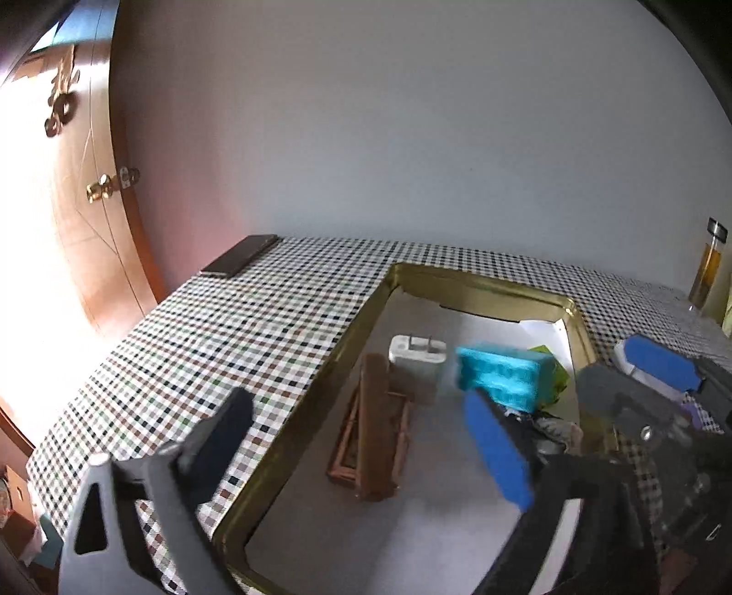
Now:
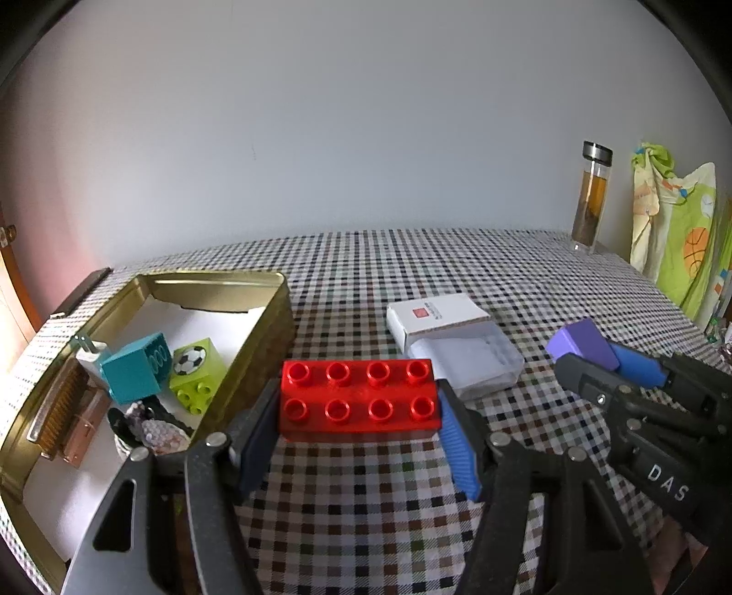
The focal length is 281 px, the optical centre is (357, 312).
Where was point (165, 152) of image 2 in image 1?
[373, 135]
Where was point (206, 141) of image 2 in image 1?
[424, 137]
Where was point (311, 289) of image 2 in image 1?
hidden
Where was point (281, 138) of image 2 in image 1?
[500, 159]
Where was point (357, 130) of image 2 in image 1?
[563, 171]
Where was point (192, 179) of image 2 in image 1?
[402, 171]
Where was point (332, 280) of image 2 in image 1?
hidden
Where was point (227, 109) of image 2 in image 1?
[450, 112]
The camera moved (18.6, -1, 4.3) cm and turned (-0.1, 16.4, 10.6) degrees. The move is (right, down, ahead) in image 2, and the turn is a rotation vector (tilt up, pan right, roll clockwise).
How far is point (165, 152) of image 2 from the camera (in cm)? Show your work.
Match in image 1: (373, 135)
Lens distortion: too large to triangulate
Estimated depth ≈ 33.2 cm
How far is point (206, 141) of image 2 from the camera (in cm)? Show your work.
Match in image 1: (424, 137)
Lens distortion: too large to triangulate
Estimated depth ≈ 33.8 cm
